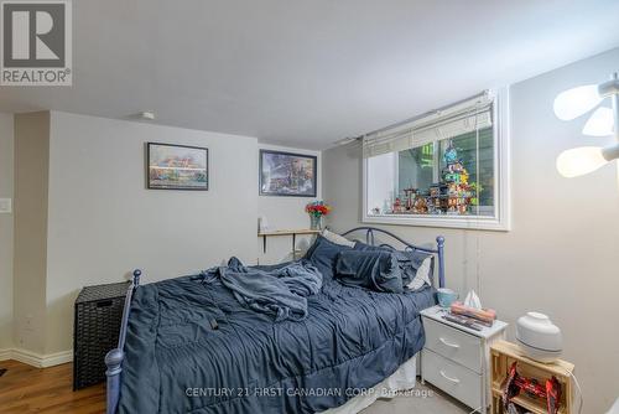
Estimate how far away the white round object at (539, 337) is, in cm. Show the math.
Edge pixels: (539, 312), (539, 361)
Physical size: about 26.8 cm
Apparent size = 361 - 312 = 49 px
Focal length: about 270 px
Depth = focal length * physical size / apparent size = 270 * 26.8 / 49 = 147.7 cm
